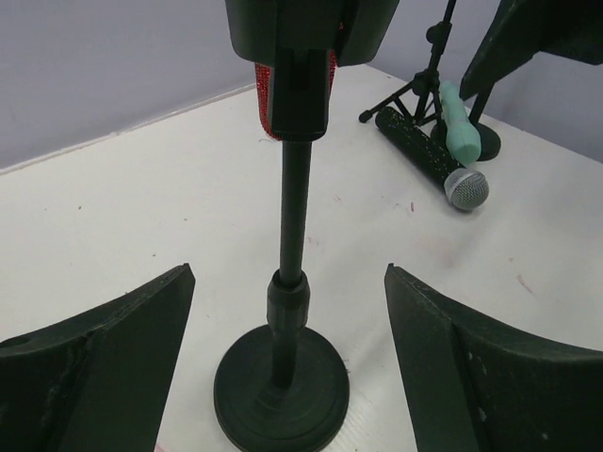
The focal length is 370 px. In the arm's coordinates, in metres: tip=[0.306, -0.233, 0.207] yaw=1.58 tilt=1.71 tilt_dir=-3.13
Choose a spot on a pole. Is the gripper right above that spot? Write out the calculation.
Pole: pixel (294, 217)
Going straight down, the gripper lands at: (285, 432)
Offset right in the image ≈ 0.001 m
Offset up in the image ≈ 0.024 m
Image right, in the arm's axes = (cos(yaw), sin(yaw)) = (cos(1.58), sin(1.58)) = (-0.009, 1.000)
Image up, in the arm's axes = (-sin(yaw), cos(yaw)) = (-1.000, -0.009)
Move = offset right × image right + offset up × image up = 0.001 × (-0.009, 1.000) + 0.024 × (-1.000, -0.009) = (-0.024, 0.001) m
Target = tip + move = (0.306, -0.233) + (-0.024, 0.001) = (0.282, -0.232) m
Length of the move = √((-0.024)² + 0.001²) = 0.024 m
Lined up (within 0.02 m)? 0.024 ≥ 0.02, so no
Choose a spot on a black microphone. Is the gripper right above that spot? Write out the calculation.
Black microphone: pixel (419, 152)
Going straight down, the gripper lands at: (285, 432)
Offset right in the image ≈ 0.176 m
Offset up in the image ≈ 0.361 m
Image right, in the arm's axes = (cos(yaw), sin(yaw)) = (cos(1.58), sin(1.58)) = (-0.009, 1.000)
Image up, in the arm's axes = (-sin(yaw), cos(yaw)) = (-1.000, -0.009)
Move = offset right × image right + offset up × image up = 0.176 × (-0.009, 1.000) + 0.361 × (-1.000, -0.009) = (-0.363, 0.173) m
Target = tip + move = (0.306, -0.233) + (-0.363, 0.173) = (-0.057, -0.060) m
Length of the move = √((-0.363)² + 0.173²) = 0.402 m
Lined up (within 0.02 m)? 0.402 ≥ 0.02, so no
